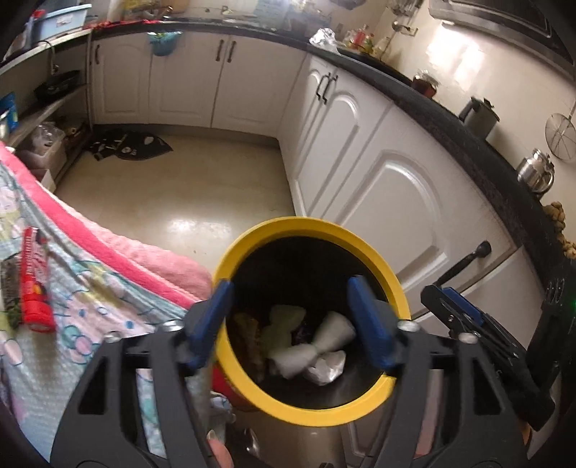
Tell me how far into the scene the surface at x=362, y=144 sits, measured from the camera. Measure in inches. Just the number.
20.1
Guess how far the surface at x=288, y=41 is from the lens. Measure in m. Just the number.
0.832
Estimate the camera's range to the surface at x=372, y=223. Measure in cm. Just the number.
46.8
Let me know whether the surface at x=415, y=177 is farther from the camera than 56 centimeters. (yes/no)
no
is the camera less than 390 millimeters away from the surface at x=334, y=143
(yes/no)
no
